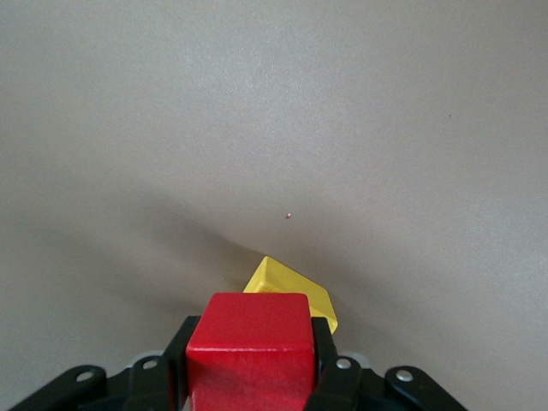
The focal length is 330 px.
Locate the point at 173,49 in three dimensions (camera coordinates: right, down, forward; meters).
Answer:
(-0.064, -0.099, 0.203)

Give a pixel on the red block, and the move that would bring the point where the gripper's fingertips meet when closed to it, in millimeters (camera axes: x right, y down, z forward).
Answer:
[247,351], offset (0, -9, -41)

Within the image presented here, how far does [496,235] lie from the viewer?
0.219 metres

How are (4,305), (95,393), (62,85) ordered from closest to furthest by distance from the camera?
(95,393), (62,85), (4,305)

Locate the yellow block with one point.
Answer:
(300, 290)

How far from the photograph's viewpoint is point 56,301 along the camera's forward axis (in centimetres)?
22.8

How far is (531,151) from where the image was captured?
0.211m

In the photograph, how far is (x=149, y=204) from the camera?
0.713 feet

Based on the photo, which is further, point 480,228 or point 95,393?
point 480,228

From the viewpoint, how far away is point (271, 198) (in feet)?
0.710

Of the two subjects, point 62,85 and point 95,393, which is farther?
point 62,85

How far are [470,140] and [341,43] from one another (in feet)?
0.336

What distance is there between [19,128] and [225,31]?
0.478 ft

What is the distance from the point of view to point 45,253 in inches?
8.77

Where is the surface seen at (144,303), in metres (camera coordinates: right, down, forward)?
(-0.091, 0.065, 0.228)

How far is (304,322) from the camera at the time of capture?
142 millimetres

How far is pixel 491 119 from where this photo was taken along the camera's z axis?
0.683ft

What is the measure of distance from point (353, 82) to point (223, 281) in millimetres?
154

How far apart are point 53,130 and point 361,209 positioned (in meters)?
0.205
